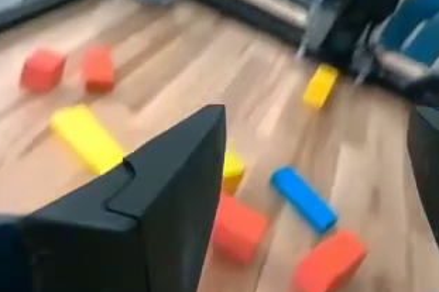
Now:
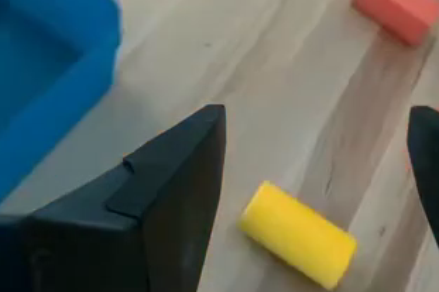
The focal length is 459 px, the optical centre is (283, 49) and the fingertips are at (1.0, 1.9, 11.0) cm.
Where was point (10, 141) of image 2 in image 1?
out of view
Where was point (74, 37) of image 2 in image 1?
out of view
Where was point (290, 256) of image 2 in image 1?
out of view
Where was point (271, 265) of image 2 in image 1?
out of view
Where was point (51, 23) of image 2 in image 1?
out of view
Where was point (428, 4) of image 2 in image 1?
[257, 223]
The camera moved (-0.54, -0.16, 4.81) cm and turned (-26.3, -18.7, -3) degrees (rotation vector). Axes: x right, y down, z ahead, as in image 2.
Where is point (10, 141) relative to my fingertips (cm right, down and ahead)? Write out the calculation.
Match in image 1: out of view, so can't triangulate
Depth by eye ≈ 21.2 cm
Right of the camera ≈ -12.8 cm
Down from the camera ≈ 4.3 cm
From the fingertips = (right, down, depth) - fingertips = (-12.8, 4.3, 21.2) - (1.0, 1.9, 11.0) = (-13.8, 2.4, 10.2) cm
Between the fingers? no
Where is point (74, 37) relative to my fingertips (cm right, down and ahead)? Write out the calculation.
Match in image 1: out of view, so can't triangulate
Depth by eye ≈ 29.5 cm
Right of the camera ≈ -13.6 cm
Down from the camera ≈ -0.8 cm
From the fingertips = (right, down, depth) - fingertips = (-13.6, -0.8, 29.5) - (1.0, 1.9, 11.0) = (-14.6, -2.7, 18.5) cm
Between the fingers? no
